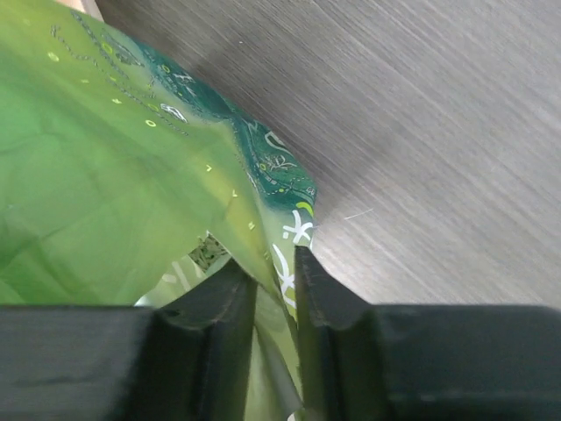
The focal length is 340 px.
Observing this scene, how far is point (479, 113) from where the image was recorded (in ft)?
0.970

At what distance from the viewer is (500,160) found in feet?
0.978

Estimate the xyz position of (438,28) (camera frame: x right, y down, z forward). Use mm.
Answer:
(135, -156, 292)

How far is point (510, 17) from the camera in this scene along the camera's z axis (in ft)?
0.930

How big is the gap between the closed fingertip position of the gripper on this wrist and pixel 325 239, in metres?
0.184

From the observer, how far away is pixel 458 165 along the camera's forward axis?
30.3cm

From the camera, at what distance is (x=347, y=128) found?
31.2cm

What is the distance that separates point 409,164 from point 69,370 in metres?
0.314

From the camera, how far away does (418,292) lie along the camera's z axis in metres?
0.322

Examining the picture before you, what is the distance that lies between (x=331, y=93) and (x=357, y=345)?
30.5 centimetres

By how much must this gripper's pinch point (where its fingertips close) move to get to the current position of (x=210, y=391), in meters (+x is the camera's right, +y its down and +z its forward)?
(-0.008, 0.009, -0.098)

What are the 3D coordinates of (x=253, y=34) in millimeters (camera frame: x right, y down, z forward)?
(-26, -161, 313)

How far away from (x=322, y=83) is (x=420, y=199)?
13.8 cm

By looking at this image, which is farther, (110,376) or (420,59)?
(420,59)

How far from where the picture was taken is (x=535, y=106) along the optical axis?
0.289m

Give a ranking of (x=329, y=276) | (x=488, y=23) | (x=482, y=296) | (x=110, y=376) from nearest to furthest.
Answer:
(x=110, y=376) < (x=329, y=276) < (x=488, y=23) < (x=482, y=296)

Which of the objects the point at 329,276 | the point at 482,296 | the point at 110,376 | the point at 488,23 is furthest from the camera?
the point at 482,296

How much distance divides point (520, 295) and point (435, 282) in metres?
0.076

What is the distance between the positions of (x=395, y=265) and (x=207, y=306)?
27.4 centimetres

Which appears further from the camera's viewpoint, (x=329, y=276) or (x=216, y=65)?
(x=216, y=65)

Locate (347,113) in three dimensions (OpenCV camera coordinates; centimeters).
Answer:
(5.9, -8.7, 31.0)

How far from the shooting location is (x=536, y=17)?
0.922ft

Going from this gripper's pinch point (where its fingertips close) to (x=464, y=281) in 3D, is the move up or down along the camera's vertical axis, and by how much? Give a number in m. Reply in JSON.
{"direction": "down", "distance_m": 0.048}

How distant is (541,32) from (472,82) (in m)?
0.063

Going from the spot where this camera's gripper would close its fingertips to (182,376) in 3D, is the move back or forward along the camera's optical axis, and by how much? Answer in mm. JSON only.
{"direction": "back", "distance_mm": 111}

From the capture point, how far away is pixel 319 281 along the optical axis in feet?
0.322

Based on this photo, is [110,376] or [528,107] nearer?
[110,376]
